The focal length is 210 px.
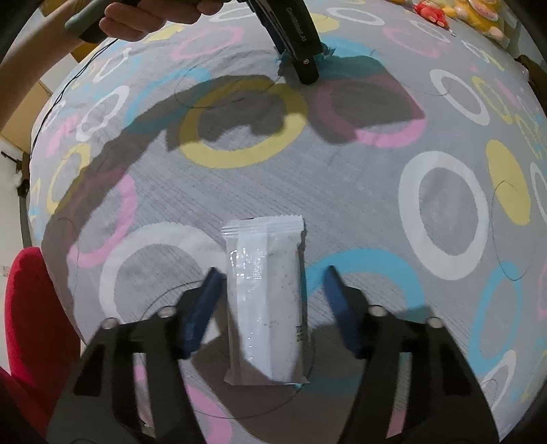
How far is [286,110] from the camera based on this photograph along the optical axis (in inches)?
5.83

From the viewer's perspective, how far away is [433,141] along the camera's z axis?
13.2 cm

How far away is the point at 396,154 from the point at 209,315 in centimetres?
15.7

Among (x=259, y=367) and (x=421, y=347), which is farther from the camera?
(x=259, y=367)

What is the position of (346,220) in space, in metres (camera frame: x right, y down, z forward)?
(0.043, 0.001, 0.121)

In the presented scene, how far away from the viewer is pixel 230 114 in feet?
0.497

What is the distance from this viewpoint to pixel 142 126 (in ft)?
0.522

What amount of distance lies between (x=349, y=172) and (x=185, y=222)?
0.111m

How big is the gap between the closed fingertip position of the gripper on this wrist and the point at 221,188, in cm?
6.7

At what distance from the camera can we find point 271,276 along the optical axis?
104 mm

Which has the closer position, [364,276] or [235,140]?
[364,276]

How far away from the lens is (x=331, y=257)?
116mm

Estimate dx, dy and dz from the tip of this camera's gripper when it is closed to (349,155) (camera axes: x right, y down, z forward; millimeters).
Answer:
(50, -80, 4)

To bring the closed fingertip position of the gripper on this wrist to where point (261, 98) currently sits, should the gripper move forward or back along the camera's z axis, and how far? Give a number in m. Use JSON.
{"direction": "forward", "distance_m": 0.025}

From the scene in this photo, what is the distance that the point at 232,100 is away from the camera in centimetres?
15.6

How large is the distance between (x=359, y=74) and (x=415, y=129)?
7.9 centimetres

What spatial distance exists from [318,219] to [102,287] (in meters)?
0.169

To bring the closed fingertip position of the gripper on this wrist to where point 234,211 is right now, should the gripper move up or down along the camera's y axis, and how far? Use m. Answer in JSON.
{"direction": "up", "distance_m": 0.041}

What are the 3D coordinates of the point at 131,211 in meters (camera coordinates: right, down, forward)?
(-0.108, -0.006, 0.133)

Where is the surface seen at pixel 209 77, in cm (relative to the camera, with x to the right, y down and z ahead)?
(-6.5, -14.3, 16.9)

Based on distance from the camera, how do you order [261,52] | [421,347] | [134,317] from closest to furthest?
1. [421,347]
2. [134,317]
3. [261,52]

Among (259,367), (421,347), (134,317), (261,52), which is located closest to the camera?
(421,347)

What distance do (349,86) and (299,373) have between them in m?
0.217

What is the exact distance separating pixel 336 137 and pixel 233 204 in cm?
8.5

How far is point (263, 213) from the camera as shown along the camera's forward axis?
0.412ft

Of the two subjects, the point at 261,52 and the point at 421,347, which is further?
the point at 261,52

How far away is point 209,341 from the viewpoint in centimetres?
10.5
